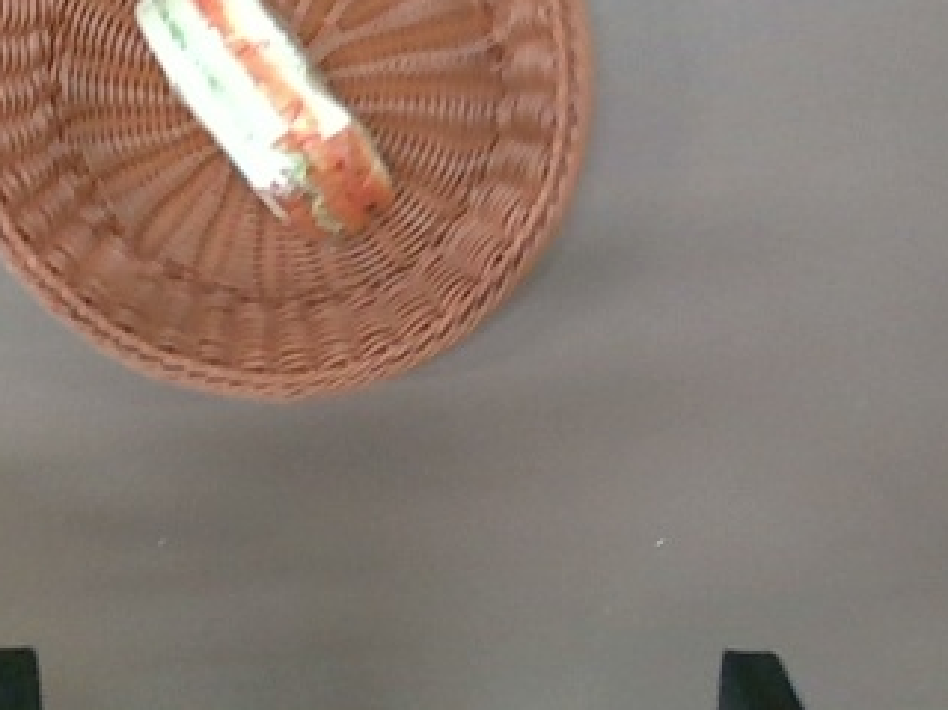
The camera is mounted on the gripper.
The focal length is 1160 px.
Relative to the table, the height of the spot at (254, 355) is 4.6 cm.
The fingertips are 44.0 cm off the table.
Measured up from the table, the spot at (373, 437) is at 0.0 cm.
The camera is 58.5 cm above the table.
